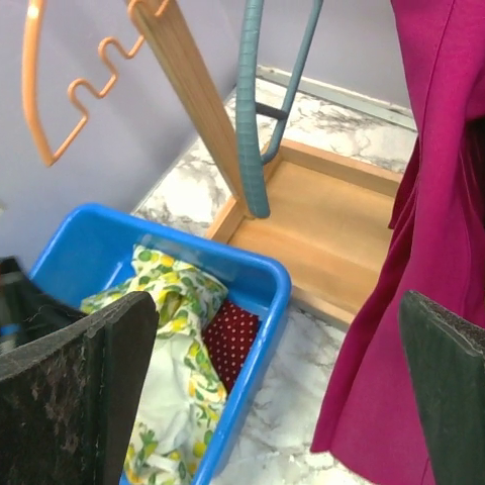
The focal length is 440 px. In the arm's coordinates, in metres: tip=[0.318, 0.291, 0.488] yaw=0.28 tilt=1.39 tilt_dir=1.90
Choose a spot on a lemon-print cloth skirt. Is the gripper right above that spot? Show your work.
Lemon-print cloth skirt: at (182, 399)
Going straight down, the gripper lands at: (347, 399)
Error right in the image ~ -0.229 m
Error up in the image ~ 0.044 m
Image right, in the arm's axes = (cos(yaw), sin(yaw)) = (cos(0.28), sin(0.28)) = (0.961, 0.276)
Image up, in the arm's axes = (-sin(yaw), cos(yaw)) = (-0.276, 0.961)
Move = error right * image right + error up * image up = -0.229 * (0.961, 0.276) + 0.044 * (-0.276, 0.961) = (-0.232, -0.021) m
Target = tip + move = (0.318, 0.291) + (-0.232, -0.021) = (0.086, 0.270) m
Length of the move = sqrt((-0.232)**2 + (-0.021)**2) = 0.233 m
Lined up (within 0.02 m)? 0.233 >= 0.02, so no
